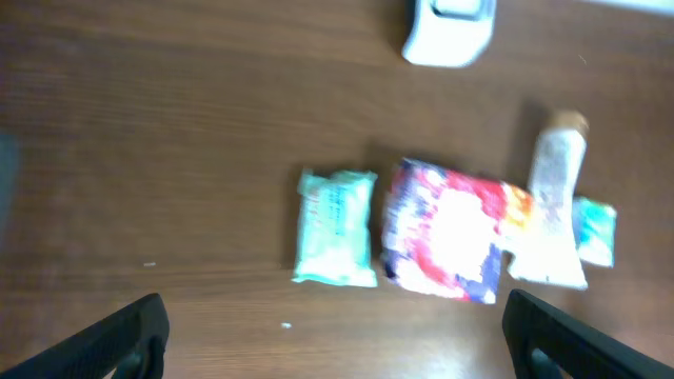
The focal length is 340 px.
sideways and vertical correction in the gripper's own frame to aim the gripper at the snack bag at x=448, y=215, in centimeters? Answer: 11.3cm right and 10.6cm down
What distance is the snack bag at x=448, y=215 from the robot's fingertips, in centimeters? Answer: 28.1cm
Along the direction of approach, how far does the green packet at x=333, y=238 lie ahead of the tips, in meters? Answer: 0.219m
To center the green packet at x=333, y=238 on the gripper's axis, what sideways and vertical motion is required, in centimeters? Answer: 0.5cm left and 12.4cm down
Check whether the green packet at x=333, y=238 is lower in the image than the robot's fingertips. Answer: no
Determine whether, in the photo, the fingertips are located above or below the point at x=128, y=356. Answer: above
